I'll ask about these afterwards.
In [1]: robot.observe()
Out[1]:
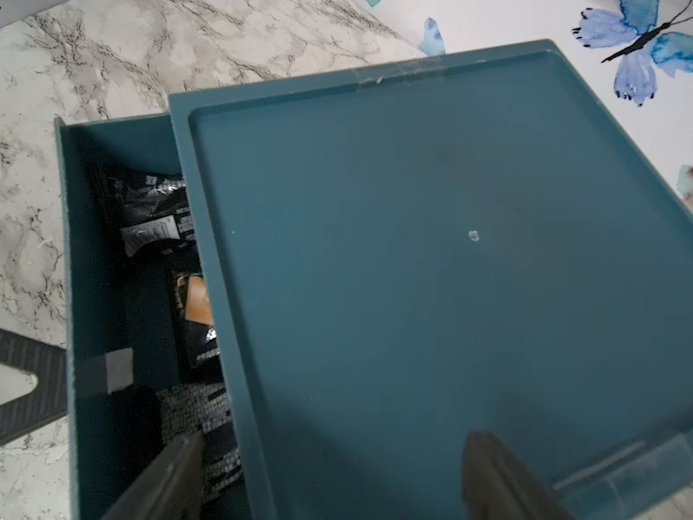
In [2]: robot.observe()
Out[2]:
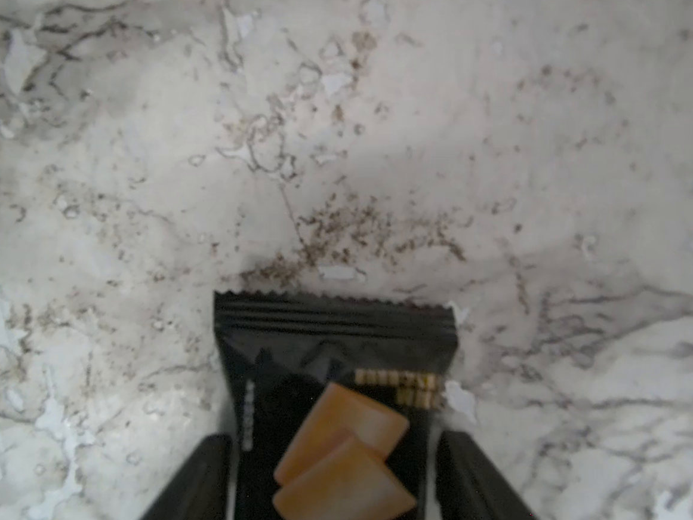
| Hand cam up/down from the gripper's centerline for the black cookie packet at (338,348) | Up. |
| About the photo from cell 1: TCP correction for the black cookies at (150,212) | Left 88 mm, up 7 mm. |
